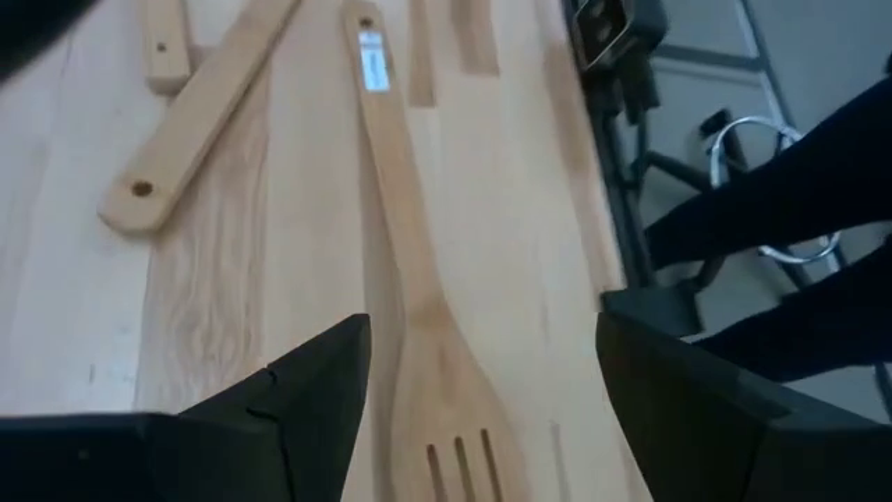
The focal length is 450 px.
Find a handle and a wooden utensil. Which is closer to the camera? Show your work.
Handle: at (400, 194), depth: about 23.5 cm
Wooden utensil: at (144, 194), depth: about 19.9 cm
Compare the depths: 19.9 < 23.5
Closer: wooden utensil
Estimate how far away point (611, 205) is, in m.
0.27
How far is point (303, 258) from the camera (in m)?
0.21
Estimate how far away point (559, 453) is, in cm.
21.6
